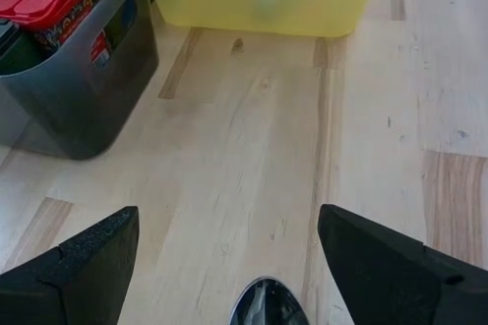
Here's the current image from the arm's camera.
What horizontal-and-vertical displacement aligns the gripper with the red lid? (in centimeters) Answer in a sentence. Getting the TCP in line with the red lid takes 10.2 centimetres left and 7.9 centimetres up.
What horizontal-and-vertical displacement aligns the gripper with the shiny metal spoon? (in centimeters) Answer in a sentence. Getting the TCP in line with the shiny metal spoon takes 1.8 centimetres right and 4.7 centimetres down.
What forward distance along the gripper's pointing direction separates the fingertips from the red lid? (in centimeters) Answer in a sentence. For the fingertips to be even with the red lid, the arm must advance 9.7 centimetres.
